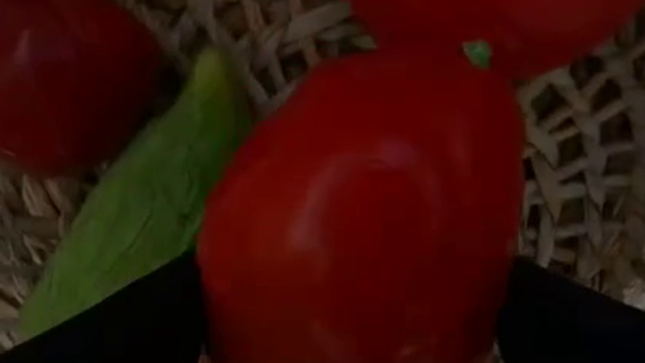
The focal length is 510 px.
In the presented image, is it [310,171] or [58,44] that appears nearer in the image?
[310,171]

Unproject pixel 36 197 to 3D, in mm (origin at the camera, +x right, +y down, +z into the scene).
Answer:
(-108, 6, 188)

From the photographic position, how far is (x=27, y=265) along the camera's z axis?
0.619 ft

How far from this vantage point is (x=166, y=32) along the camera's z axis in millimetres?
170

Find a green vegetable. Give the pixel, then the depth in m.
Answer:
(142,202), 0.138 m

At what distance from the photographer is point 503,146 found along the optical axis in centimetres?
8.7

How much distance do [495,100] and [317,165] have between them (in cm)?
3.4

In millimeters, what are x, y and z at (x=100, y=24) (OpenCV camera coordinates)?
(-61, -43, 138)

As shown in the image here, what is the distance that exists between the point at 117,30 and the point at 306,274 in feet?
0.337

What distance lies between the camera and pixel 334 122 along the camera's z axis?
8.0 centimetres

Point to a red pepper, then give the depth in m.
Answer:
[353, 249], 0.077 m

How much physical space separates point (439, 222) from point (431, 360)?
0.026 meters

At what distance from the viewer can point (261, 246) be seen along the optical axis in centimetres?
8.0

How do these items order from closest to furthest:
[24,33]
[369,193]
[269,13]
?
[369,193], [24,33], [269,13]

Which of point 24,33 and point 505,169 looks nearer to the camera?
point 505,169

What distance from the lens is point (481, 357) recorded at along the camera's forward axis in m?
0.094

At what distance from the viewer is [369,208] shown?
76 mm

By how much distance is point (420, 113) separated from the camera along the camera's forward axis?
80 millimetres

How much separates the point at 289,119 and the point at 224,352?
0.043 meters
